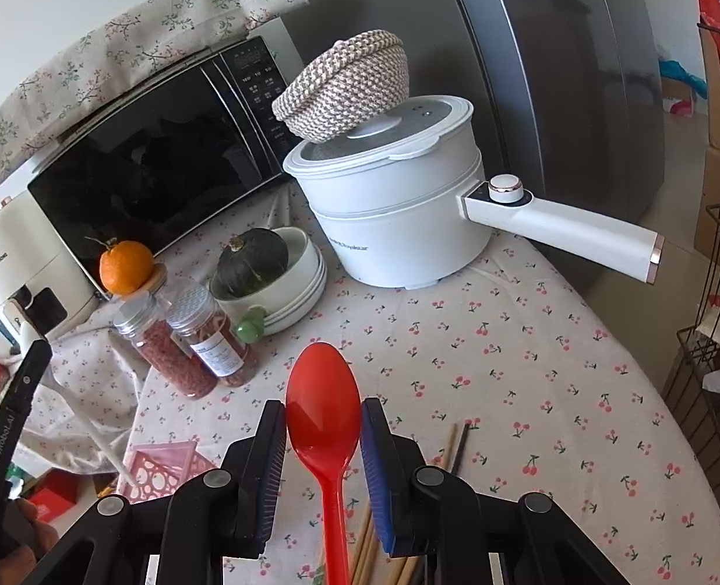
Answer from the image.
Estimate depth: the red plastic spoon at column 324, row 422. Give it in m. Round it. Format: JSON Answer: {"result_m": 0.12}
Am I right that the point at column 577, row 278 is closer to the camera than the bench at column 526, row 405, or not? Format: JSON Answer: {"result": false}
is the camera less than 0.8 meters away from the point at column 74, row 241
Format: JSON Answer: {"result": true}
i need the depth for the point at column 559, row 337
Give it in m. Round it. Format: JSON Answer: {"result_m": 0.31}
